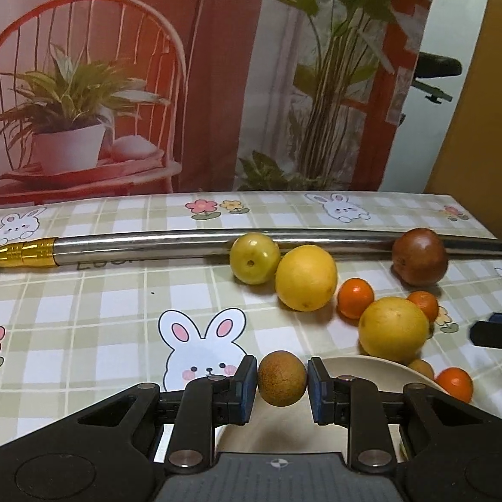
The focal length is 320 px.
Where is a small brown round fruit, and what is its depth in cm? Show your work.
Pixel: (281, 384)
Edges: (282, 350), (282, 407)
Size in pixels = 407 - 350 = 57 px
Real size ~ 2.8 cm
Distance from the camera = focal length * real size / size in pixels = 320 * 2.8 / 57 = 15.7 cm
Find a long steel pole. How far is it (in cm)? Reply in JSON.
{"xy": [158, 246], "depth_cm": 29.5}
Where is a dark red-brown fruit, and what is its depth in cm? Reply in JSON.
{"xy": [420, 256], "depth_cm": 31.5}
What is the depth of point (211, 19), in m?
0.387
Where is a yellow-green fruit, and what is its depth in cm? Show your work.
Pixel: (254, 258)
Edges: (243, 283), (263, 234)
Size in pixels = sqrt((263 - 243)**2 + (283 - 234)**2) = 53 px
Real size ~ 4.8 cm
Distance from the camera = focal length * real size / size in pixels = 320 * 4.8 / 53 = 29.0 cm
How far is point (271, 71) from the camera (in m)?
0.498
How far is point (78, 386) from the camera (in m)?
0.194
